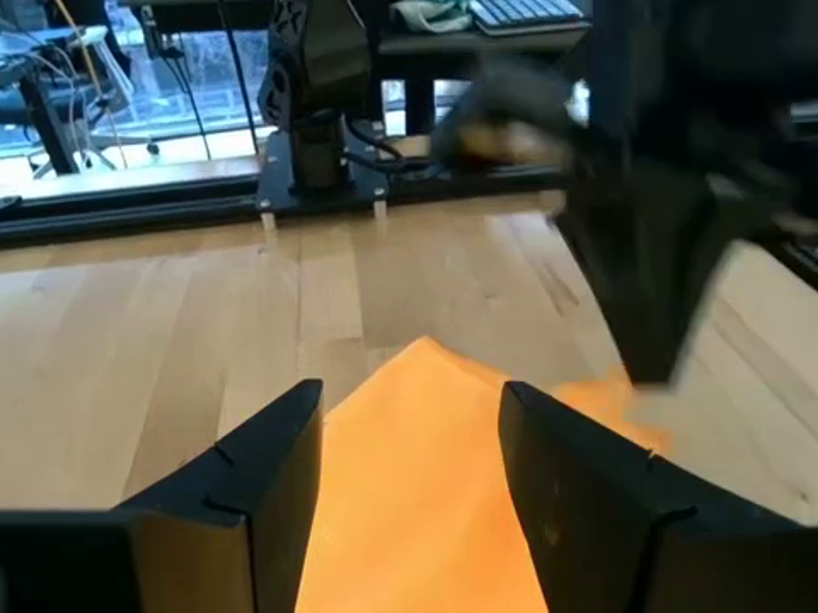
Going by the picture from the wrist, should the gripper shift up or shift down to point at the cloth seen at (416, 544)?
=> Down.
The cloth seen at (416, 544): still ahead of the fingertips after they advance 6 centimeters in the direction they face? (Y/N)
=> Y.
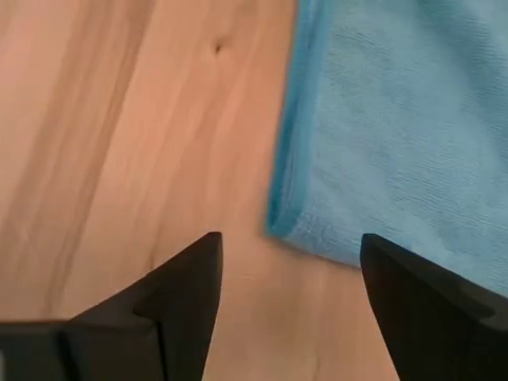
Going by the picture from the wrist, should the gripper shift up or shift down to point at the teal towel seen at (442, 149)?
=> Up.
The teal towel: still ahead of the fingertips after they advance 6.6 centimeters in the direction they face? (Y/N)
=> N.
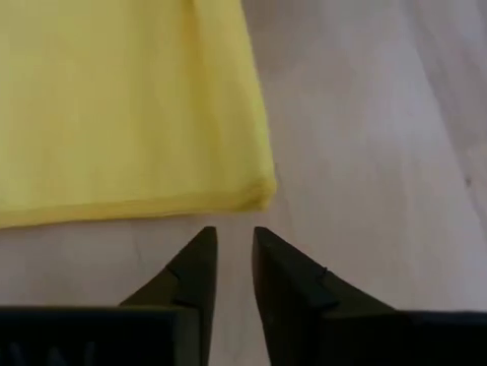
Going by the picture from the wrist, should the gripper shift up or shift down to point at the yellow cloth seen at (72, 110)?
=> Up.
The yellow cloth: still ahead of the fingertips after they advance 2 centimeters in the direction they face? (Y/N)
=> Y.
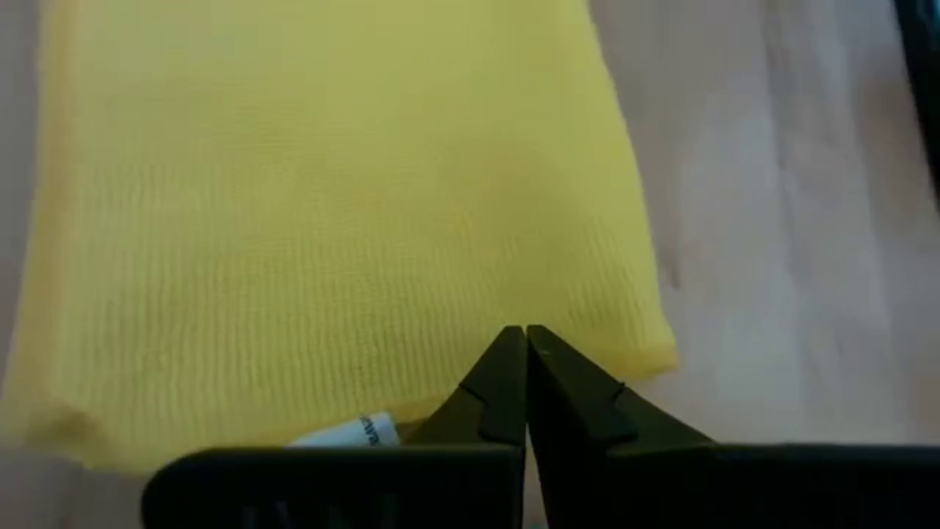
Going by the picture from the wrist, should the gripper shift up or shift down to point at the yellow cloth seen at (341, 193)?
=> Up.
